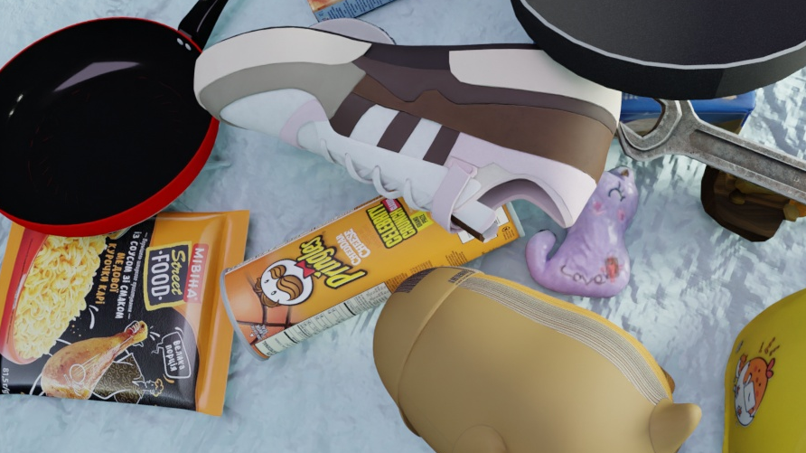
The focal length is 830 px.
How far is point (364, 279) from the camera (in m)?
0.582
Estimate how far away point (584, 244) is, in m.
0.592
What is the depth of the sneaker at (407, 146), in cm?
55.8
